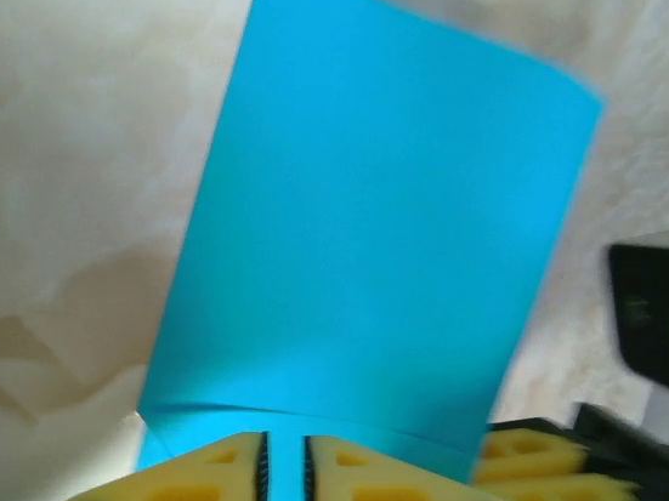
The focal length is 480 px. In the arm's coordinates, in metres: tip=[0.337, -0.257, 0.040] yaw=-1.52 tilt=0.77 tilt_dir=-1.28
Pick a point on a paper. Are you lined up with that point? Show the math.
Paper: at (395, 160)
Spot straight below the gripper: (219, 410)
Error right in the picture ≈ 0.044 m
Error up in the picture ≈ 0.055 m
Picture right, in the arm's axes = (cos(yaw), sin(yaw)) = (cos(-1.52), sin(-1.52)) = (0.051, -0.999)
Picture up, in the arm's axes = (-sin(yaw), cos(yaw)) = (0.999, 0.051)
Move = error right · picture right + error up · picture up = 0.044 · (0.051, -0.999) + 0.055 · (0.999, 0.051) = (0.057, -0.041) m
New position = tip + move = (0.337, -0.257) + (0.057, -0.041) = (0.394, -0.298) m
Length of the move = √(0.057² + (-0.041)²) = 0.070 m
Lined up (within 0.02 m)? 0.070 ≥ 0.02, so no
